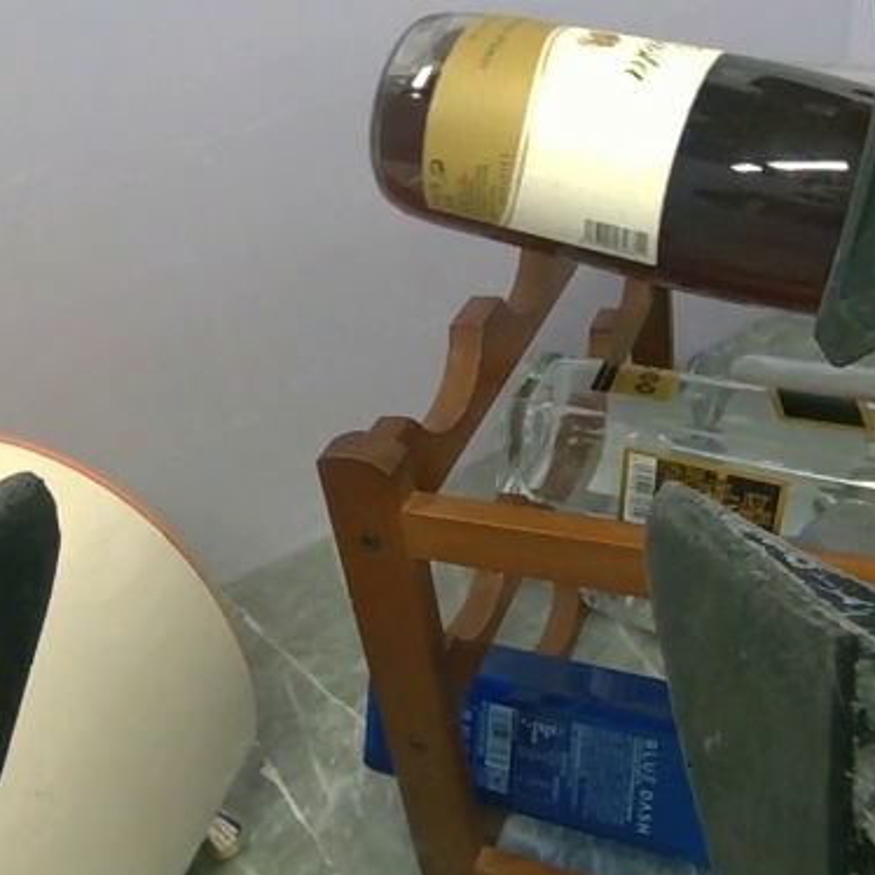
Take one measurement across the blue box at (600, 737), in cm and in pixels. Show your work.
Physical size ~ 7.3 cm
Opposite edges: (574, 830), (619, 672)
Size in pixels = sqrt((619 - 574)**2 + (830 - 672)**2) = 164 px
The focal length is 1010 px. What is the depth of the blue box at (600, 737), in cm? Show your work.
Depth = focal length * physical size / size in pixels = 1010 * 7.3 / 164 = 45.0 cm
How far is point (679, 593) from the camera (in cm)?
13.0
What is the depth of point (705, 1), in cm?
73.4
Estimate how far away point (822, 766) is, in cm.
8.8
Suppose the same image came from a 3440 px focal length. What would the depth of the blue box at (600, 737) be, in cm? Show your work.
Depth = focal length * physical size / size in pixels = 3440 * 7.3 / 164 = 153.1 cm
